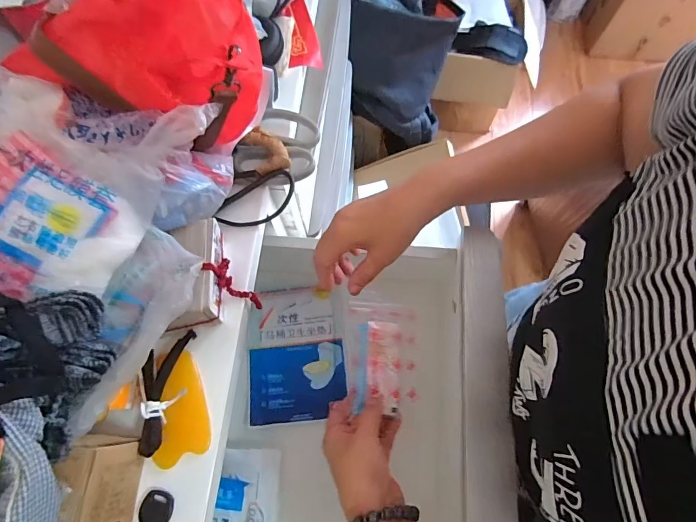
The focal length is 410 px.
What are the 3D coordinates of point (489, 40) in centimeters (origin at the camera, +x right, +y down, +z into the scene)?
(44.5, -69.3, 128.7)

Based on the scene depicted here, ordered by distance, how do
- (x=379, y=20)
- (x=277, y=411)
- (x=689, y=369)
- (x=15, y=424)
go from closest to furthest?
1. (x=689, y=369)
2. (x=15, y=424)
3. (x=277, y=411)
4. (x=379, y=20)

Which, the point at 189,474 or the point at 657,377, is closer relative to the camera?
the point at 657,377

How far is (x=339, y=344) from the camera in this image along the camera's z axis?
1.766 feet

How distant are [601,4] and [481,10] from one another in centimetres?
54.4

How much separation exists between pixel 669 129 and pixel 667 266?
114 millimetres

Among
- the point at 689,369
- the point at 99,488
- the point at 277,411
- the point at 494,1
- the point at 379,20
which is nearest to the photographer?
the point at 689,369

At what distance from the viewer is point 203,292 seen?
0.341 metres

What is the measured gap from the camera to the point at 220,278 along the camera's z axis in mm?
370

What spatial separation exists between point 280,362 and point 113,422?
8.55 inches

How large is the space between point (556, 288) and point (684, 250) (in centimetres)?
9.3

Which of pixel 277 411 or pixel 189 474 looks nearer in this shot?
pixel 189 474

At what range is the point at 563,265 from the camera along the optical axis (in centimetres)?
30.4

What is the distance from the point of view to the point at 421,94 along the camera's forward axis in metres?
1.137

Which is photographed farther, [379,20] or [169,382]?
[379,20]

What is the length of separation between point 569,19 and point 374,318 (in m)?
1.852

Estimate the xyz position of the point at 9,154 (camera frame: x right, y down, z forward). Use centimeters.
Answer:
(-24.8, -7.8, 30.0)

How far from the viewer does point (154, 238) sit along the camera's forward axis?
323 millimetres

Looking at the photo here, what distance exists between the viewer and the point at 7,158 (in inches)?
11.79

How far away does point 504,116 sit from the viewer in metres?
1.622

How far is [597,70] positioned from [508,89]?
72.3 centimetres

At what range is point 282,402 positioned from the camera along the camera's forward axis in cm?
51.2

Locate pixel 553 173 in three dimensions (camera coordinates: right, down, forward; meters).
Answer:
(0.195, -0.083, 0.389)
